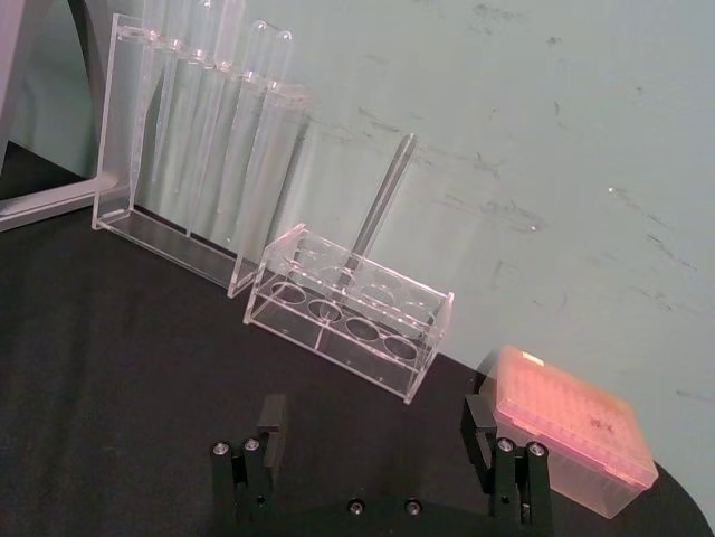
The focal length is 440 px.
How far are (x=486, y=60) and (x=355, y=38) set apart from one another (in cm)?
10.7

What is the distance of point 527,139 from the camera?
13.66 inches

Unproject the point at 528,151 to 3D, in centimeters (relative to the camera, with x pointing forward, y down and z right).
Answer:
(35.0, -9.4, 13.9)

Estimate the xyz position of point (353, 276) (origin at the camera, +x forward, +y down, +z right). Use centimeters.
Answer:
(42.7, 0.8, -0.1)

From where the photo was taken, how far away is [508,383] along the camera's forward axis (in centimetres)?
34.4

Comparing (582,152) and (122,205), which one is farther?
(122,205)

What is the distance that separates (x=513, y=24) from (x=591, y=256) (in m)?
0.19

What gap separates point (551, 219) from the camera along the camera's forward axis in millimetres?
364

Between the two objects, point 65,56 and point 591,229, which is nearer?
point 591,229

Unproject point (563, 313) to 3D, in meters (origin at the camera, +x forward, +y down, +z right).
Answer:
(0.389, 0.040, 0.186)

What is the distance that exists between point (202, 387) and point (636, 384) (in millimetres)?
370

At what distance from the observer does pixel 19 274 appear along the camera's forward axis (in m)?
0.33

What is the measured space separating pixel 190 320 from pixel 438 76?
0.913 ft

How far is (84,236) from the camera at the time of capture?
39.5 cm

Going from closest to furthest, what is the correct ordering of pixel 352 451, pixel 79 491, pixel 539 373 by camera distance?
1. pixel 79 491
2. pixel 352 451
3. pixel 539 373

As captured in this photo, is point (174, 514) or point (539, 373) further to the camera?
point (539, 373)

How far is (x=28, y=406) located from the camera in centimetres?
24.8

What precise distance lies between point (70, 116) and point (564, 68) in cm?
48.5

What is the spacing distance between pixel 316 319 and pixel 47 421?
21.3cm

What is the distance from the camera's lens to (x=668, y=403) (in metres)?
0.39

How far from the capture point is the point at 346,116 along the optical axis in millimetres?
383

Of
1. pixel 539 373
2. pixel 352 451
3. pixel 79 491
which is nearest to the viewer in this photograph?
pixel 79 491

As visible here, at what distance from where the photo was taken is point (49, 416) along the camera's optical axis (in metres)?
0.25
